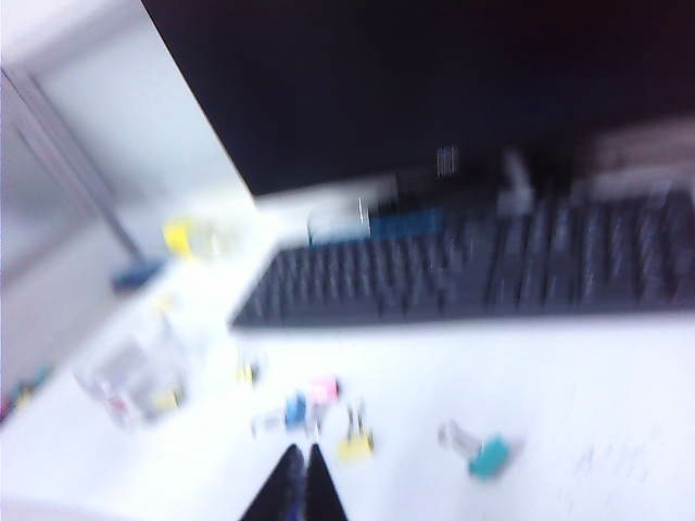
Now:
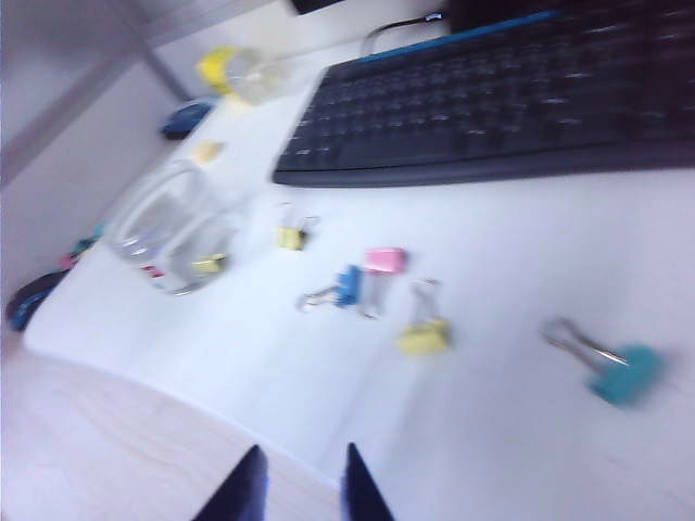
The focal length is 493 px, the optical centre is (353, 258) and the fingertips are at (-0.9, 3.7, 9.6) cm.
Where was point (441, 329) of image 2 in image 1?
[366, 440]
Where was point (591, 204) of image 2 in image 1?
[466, 346]
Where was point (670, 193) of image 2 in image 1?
[514, 338]
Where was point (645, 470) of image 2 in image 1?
out of view
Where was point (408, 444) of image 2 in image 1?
out of view
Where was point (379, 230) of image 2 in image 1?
[319, 366]
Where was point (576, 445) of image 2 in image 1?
[459, 511]
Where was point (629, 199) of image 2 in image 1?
[489, 342]
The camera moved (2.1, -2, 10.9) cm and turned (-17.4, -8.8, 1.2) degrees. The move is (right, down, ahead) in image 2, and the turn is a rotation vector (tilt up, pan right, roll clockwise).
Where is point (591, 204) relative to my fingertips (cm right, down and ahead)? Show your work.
In image 1: (466, 346)
Lens distortion: small
Without the rotation = (466, 346) rotated by (17.4, 8.8, -1.2) degrees = (549, 192)
Disparity in x = 549 - 591 = -42 px
Pixels from centre = 549 - 353 = 196 px
Depth = (focal length * move right - pixels from centre * move ahead) / disparity = (493 * 2.1 - 196 * 10.9) / (-42) = (1035.3 - 2136.4) / (-42) = -1101.1 / (-42) = 26.2 cm
Right of the camera: about 12.5 cm
Down from the camera: about -2.9 cm
From the fingertips = (right, down, depth) - fingertips = (12.5, -2.9, 26.2) - (-0.9, 3.7, 9.6) = (13.4, -6.6, 16.6) cm
Between the fingers? no
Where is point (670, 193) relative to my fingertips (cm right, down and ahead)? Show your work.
In image 1: (514, 338)
Lens distortion: small
Without the rotation = (514, 338) rotated by (17.4, 8.8, -1.2) degrees = (603, 183)
Disparity in x = 603 - 670 = -67 px
Pixels from centre = 603 - 353 = 250 px
Depth = (focal length * move right - pixels from centre * move ahead) / disparity = (493 * 2.1 - 250 * 10.9) / (-67) = (1035.3 - 2725) / (-67) = -1689.7 / (-67) = 25.2 cm
Right of the camera = (x - centre x) * depth / focal length = (670 - 353) * 25.2 / 493 = 16.2 cm
Down from the camera = (y - centre y) * depth / focal length = (193 - 258) * 25.2 / 493 = -3.3 cm
From the fingertips = (right, down, depth) - fingertips = (16.2, -3.3, 25.2) - (-0.9, 3.7, 9.6) = (17.1, -7.0, 15.6) cm
Between the fingers? no
